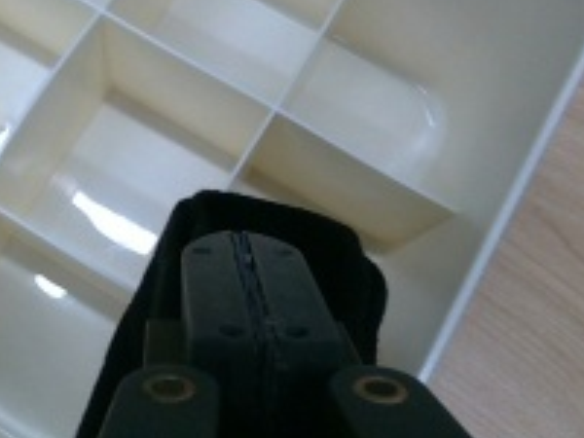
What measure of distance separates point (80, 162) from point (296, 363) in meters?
0.16

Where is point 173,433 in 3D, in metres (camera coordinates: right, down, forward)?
(-0.012, 0.021, 0.061)

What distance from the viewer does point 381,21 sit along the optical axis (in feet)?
0.74

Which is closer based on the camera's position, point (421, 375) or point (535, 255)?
point (421, 375)

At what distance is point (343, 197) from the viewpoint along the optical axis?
0.20 meters

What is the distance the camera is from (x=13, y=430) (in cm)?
18.8

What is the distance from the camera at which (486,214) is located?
16.0 cm

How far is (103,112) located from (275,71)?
63 mm

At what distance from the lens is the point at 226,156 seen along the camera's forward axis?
22.1 cm

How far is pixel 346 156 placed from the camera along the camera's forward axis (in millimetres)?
182

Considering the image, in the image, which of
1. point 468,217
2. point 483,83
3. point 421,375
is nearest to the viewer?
point 421,375

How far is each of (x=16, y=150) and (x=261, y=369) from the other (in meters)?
0.12

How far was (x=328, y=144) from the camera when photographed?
0.590 feet

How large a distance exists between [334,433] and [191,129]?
0.16m

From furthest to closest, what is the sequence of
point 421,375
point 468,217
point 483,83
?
point 483,83 → point 468,217 → point 421,375

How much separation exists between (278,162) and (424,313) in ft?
0.23

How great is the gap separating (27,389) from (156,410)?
0.15 meters

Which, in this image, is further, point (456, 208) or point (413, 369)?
point (456, 208)

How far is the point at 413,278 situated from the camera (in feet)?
0.63

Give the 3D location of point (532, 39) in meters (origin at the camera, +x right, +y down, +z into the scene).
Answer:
(0.065, -0.050, 0.192)

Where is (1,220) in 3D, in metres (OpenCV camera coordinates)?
(-0.085, 0.000, 0.176)

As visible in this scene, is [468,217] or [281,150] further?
[281,150]

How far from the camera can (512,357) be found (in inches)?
8.93
